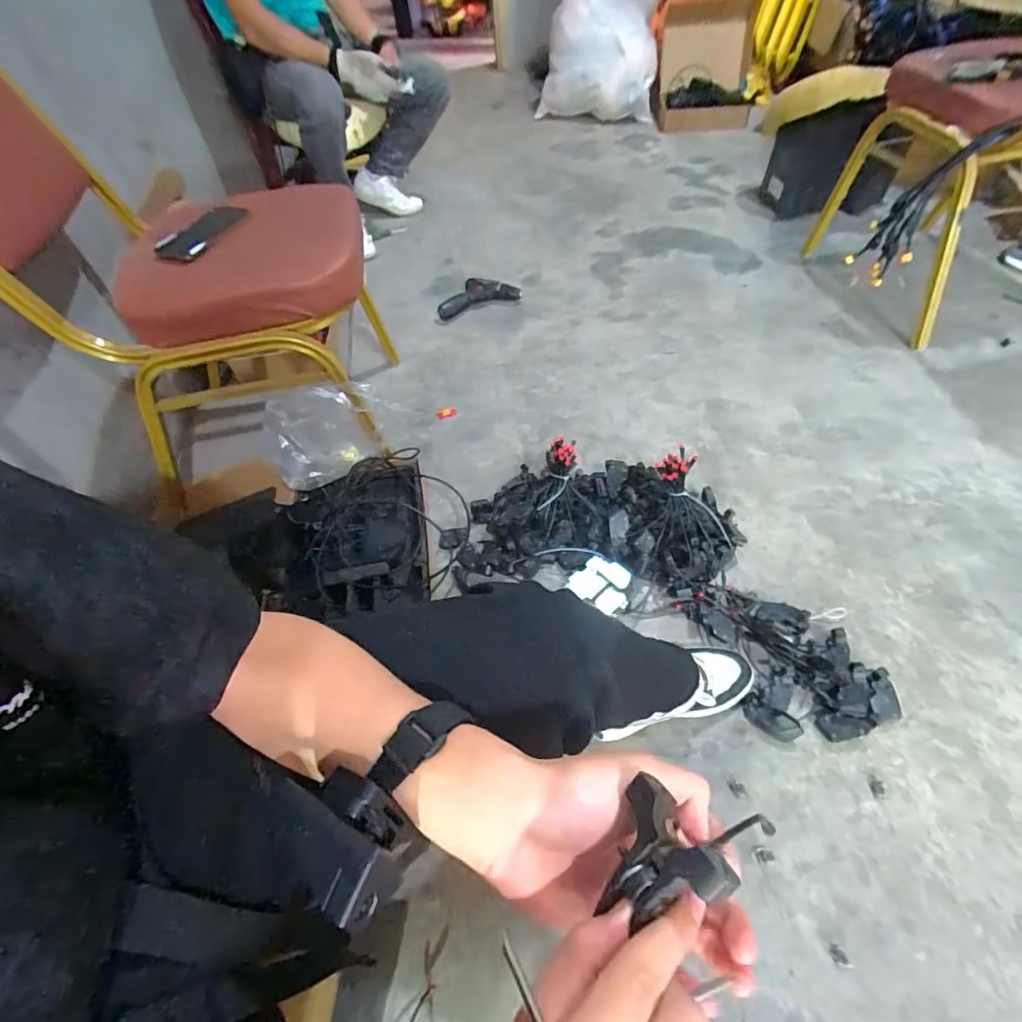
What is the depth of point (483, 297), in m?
1.47
